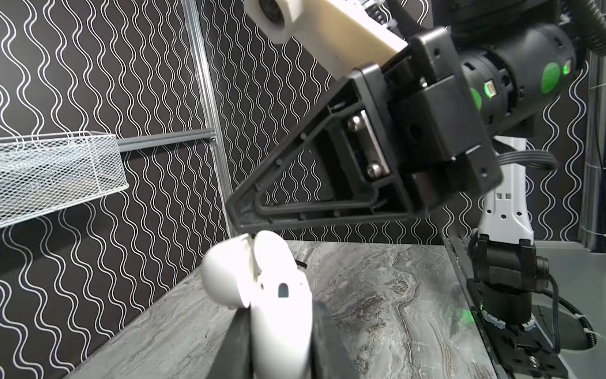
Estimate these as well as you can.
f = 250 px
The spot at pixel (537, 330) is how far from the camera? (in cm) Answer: Maybe 43.3 cm.
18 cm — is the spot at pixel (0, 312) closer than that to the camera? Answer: no
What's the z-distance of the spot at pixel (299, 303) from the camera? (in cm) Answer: The depth is 7.8 cm.
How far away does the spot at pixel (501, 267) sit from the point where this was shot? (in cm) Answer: Looks like 41.0 cm.
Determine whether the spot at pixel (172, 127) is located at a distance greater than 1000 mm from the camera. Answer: no
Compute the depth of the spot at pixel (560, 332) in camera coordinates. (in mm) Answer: Roughly 434 mm.
